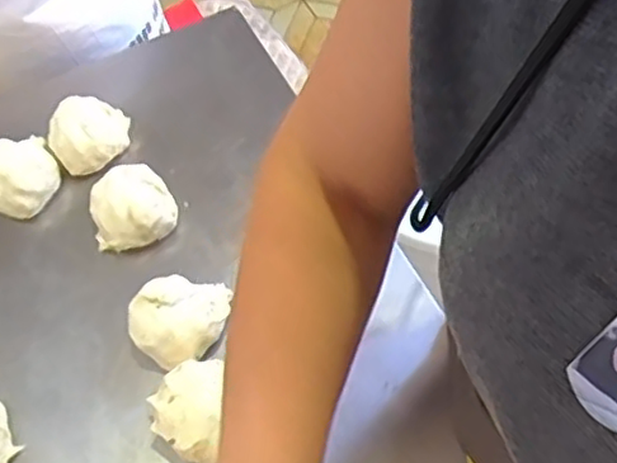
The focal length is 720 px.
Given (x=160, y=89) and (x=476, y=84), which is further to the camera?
(x=160, y=89)

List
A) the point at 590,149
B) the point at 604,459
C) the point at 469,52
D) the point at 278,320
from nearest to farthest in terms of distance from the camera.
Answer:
the point at 590,149 → the point at 604,459 → the point at 469,52 → the point at 278,320

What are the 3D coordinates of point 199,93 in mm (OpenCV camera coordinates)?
(-106, -136, 712)

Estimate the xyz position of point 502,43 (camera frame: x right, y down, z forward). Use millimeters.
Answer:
(65, -63, 240)

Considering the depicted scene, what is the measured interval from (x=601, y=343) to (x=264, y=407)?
199mm

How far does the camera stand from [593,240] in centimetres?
21.8

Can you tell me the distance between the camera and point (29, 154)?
2.141 feet

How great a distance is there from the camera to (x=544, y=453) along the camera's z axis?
0.260m

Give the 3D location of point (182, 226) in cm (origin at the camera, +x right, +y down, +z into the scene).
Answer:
(-11.0, -0.5, 64.0)

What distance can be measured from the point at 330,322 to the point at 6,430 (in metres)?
0.302

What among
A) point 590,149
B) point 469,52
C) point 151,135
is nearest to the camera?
point 590,149

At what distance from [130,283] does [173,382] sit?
0.124 m

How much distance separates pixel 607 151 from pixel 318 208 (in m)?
0.187

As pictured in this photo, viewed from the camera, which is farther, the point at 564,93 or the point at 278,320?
the point at 278,320

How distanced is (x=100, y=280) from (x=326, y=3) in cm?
145.4

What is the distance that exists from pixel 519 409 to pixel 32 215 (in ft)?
1.641

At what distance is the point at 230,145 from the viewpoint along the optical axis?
66.5 cm

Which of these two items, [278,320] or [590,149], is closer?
[590,149]

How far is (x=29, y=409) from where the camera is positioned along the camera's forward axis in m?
0.561

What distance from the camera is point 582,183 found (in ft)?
0.684

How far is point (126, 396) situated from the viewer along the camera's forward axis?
0.569 meters

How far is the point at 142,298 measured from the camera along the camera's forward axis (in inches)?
21.96

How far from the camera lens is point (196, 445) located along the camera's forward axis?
0.504 metres
